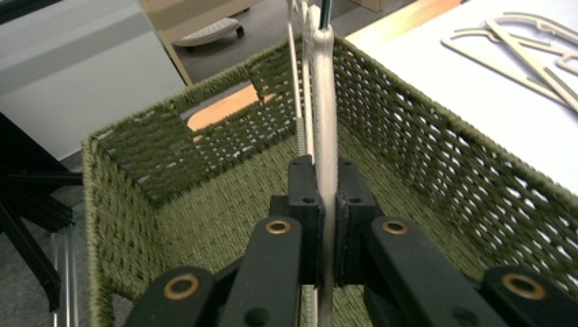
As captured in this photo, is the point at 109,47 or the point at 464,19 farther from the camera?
the point at 109,47

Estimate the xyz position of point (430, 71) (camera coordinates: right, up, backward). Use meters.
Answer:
(0.194, 0.127, -0.407)

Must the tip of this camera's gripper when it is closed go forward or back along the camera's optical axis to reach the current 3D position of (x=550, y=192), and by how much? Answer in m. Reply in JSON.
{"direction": "forward", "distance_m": 0.050}

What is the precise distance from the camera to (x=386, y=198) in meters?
0.299

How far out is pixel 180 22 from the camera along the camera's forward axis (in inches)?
49.54

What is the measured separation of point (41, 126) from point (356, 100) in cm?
135.7

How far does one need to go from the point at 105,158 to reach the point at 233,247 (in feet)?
0.485

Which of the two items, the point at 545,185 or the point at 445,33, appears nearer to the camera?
the point at 545,185

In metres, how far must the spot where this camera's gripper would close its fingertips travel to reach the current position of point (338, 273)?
0.038

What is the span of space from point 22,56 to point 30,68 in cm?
4.4

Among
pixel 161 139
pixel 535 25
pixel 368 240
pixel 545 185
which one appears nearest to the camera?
pixel 368 240

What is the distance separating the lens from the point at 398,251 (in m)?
0.064

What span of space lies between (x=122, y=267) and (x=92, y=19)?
1.201 metres

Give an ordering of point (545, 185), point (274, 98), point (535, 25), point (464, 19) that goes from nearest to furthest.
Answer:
point (545, 185) < point (274, 98) < point (535, 25) < point (464, 19)

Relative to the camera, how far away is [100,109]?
125.2cm

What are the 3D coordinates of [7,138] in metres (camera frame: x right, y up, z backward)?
(-0.901, 0.081, -0.939)

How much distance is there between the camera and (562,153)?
0.293 metres

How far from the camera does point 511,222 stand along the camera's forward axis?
0.199 metres

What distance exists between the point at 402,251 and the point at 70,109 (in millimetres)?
1466

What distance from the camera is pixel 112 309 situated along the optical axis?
174 millimetres

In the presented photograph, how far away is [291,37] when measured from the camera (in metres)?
0.300

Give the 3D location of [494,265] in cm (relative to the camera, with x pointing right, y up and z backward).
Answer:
(16.5, -8.2, -23.7)

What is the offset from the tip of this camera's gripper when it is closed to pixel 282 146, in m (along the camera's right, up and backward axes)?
(-0.018, 0.029, -0.255)

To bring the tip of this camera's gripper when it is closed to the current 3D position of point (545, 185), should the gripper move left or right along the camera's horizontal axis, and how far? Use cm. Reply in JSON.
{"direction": "right", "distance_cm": 13.3}

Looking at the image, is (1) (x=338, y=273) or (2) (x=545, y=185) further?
(2) (x=545, y=185)

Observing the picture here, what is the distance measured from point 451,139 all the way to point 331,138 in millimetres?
162

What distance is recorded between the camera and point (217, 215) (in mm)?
327
